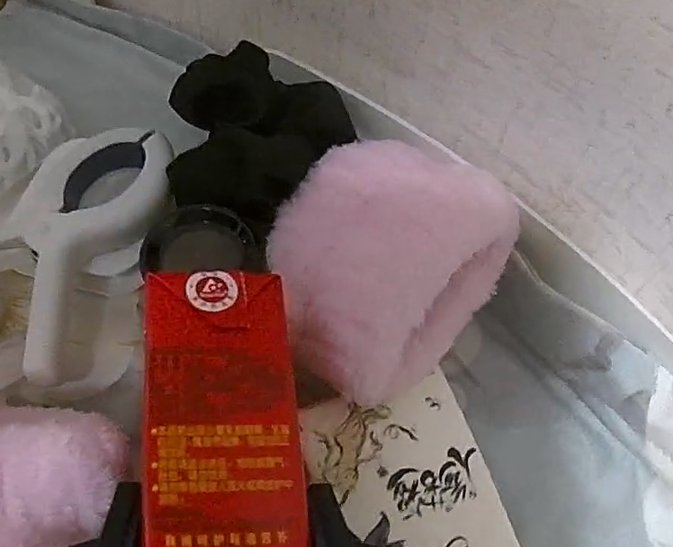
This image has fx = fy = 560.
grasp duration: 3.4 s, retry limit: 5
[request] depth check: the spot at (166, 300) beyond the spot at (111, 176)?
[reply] no
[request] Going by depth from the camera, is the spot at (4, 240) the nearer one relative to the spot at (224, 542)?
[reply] no
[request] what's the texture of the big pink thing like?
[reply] it's soft and fluffy, like plush.
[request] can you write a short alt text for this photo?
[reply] a red carton in front of a fluffy pink item, a black cloth bundle and a white clamp-like object on pale fabric.
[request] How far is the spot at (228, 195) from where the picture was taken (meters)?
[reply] approximately 0.150 m
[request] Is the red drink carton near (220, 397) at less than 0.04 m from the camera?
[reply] no
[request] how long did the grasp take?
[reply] 3.4 s
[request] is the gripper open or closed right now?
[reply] it looks closed around something, with a dark finger on each side of it.
